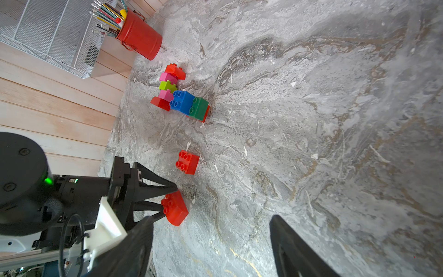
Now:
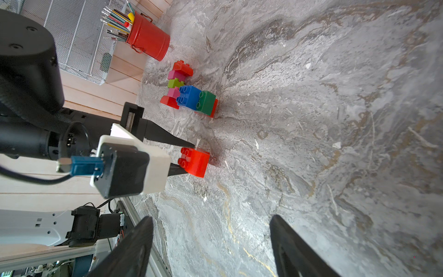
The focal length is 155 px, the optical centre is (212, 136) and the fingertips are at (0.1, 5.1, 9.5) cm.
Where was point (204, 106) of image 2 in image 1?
[197, 111]
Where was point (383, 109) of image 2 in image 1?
[351, 128]
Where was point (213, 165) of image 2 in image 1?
[203, 168]
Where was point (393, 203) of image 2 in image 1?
[356, 207]
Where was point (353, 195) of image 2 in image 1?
[326, 200]
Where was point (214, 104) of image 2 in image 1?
[206, 110]
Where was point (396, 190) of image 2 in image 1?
[359, 196]
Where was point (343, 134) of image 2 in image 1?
[320, 147]
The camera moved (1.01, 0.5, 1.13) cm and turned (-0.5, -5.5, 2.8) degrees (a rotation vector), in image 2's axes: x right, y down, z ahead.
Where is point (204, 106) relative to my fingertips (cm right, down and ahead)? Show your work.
Match in image 1: (197, 111)
Lens distortion: small
Without the rotation = (197, 111) rotated by (0.5, 5.5, -2.8) degrees = (211, 110)
Shift in x = 211 - 204 = 7 px, too small to triangulate
Depth ≈ 24.3 cm
Right of the camera ≈ -1.4 cm
Down from the camera ≈ -4.4 cm
From the fingertips = (right, down, depth) - fingertips = (-1.4, -4.4, 24.3) - (0.1, 5.1, 9.5) = (-1.5, -9.5, 14.8) cm
Between the fingers? no
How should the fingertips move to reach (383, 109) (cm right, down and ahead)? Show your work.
Match in image 1: (351, 128)
Lens distortion: small
Without the rotation = (351, 128) rotated by (0.5, 5.5, -2.8) degrees = (380, 118)
Shift in y = 118 - 109 = 9 px, too small to triangulate
Depth ≈ 12.2 cm
Right of the camera = (x - centre x) × depth / focal length = (383 - 212) × 12.2 / 155 = 13.5 cm
Down from the camera = (y - centre y) × depth / focal length = (109 - 136) × 12.2 / 155 = -2.1 cm
From the fingertips = (right, down, depth) - fingertips = (13.5, -2.1, 12.2) - (0.1, 5.1, 9.5) = (13.4, -7.2, 2.7) cm
Between the fingers? no
